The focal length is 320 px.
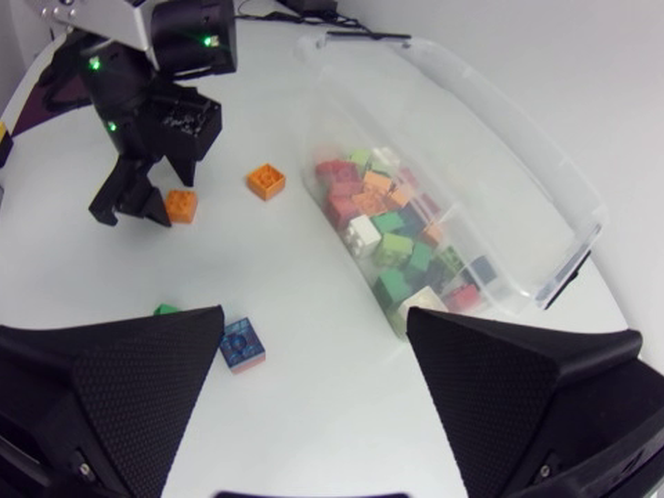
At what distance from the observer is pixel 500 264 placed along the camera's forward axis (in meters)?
0.14

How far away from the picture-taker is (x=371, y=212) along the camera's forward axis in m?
0.26

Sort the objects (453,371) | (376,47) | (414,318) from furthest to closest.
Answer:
1. (376,47)
2. (414,318)
3. (453,371)

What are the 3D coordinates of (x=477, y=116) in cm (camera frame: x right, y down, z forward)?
(15.8, -13.9, 29.1)

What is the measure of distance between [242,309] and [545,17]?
649 millimetres

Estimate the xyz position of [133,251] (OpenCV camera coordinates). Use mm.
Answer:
(-211, 5, 289)

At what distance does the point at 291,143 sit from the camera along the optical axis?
41.8 cm

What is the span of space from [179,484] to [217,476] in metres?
0.04

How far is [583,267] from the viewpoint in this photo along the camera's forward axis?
0.41 m

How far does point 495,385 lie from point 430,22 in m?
0.77

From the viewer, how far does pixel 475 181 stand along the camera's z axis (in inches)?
12.78

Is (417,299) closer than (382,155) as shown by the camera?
No

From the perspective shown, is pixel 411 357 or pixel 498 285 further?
pixel 411 357

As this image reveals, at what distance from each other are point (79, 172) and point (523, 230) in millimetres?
562

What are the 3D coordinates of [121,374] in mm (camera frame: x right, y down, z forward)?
(-45, 28, 52)

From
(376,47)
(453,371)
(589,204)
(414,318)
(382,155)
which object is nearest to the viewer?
(453,371)

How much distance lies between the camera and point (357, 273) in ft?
1.08

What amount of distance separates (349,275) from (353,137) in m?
0.15

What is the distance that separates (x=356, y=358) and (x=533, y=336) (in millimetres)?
238

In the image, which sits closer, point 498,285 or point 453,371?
point 453,371

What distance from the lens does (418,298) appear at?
23.9 centimetres

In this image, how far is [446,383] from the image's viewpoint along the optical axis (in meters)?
0.08

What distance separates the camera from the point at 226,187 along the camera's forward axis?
35.5 cm
